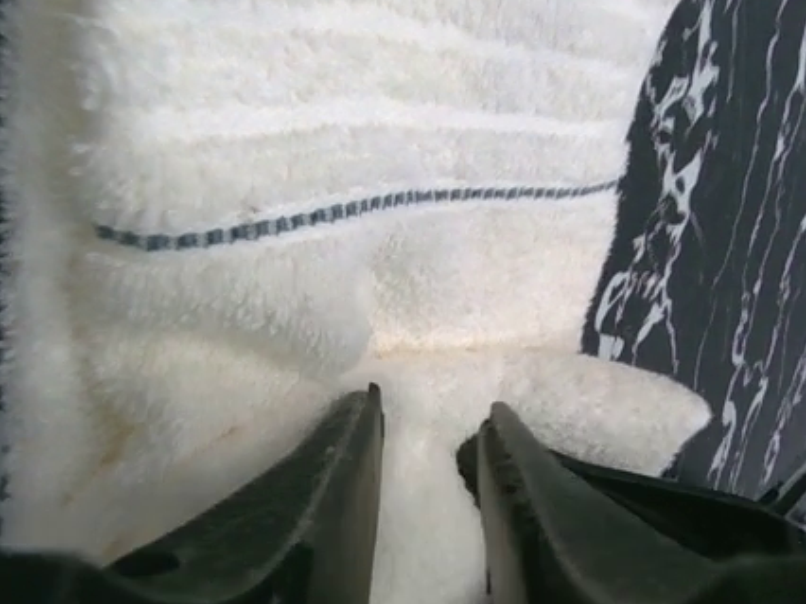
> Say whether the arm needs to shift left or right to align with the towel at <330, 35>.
Looks like left.
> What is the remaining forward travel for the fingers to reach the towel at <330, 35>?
I'd say 4.1 cm.
